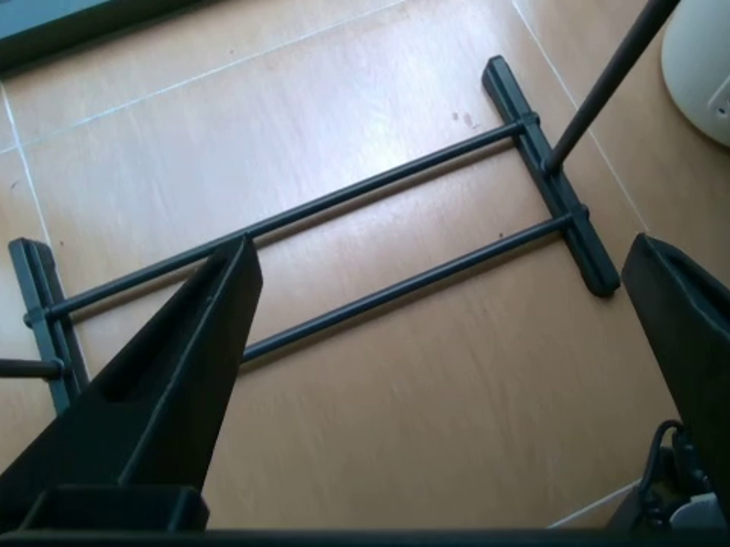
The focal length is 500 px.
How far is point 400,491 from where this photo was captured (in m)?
0.635

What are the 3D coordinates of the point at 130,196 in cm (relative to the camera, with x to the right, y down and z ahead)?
(-35.3, -11.6, 77.4)

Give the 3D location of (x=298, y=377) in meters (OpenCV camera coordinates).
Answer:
(-0.089, 0.143, 0.684)

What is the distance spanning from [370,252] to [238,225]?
201 millimetres

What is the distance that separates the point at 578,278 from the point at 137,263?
637mm

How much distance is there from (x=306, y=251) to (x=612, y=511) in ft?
1.756

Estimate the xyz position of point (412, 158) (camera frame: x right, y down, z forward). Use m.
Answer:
(0.073, -0.173, 0.738)

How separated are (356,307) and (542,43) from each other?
0.513 meters

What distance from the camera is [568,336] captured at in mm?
655

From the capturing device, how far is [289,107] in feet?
2.557

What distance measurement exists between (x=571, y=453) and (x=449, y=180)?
1.363 feet

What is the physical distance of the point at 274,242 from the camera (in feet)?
2.400

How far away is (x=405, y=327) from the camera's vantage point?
68.3cm

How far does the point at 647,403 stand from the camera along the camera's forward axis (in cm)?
62.1

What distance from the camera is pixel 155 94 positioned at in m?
0.810

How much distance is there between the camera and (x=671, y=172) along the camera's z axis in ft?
2.273

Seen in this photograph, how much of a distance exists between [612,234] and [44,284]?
815 mm

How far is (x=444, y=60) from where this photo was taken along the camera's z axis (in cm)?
77.0
